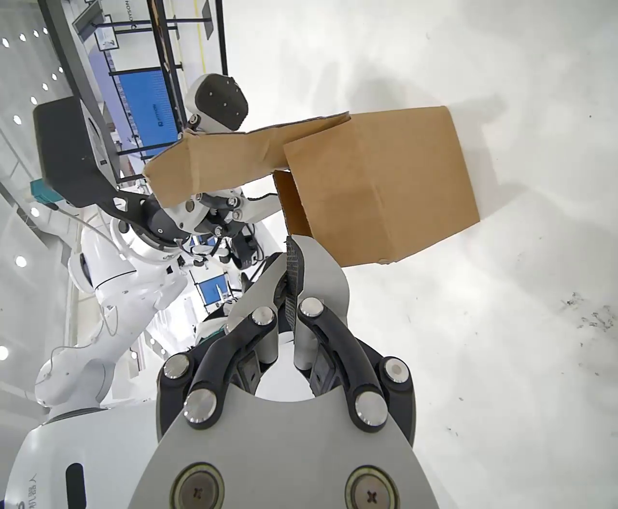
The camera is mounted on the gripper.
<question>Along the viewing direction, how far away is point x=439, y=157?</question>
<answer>13.0 cm</answer>
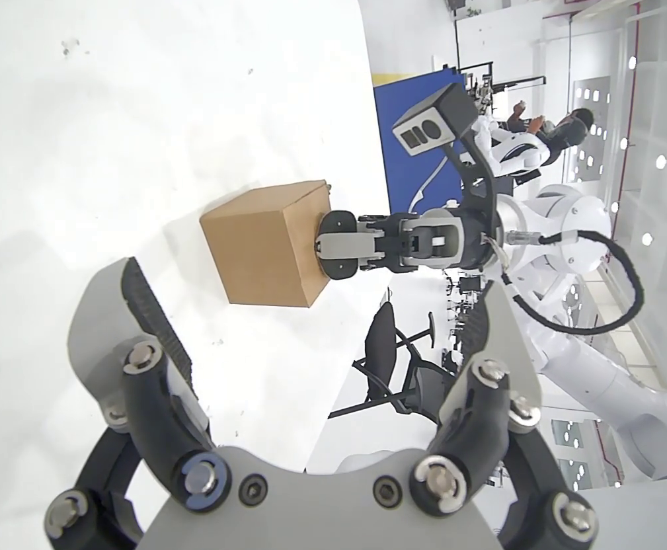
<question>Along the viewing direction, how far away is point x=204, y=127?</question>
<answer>25.0 cm</answer>
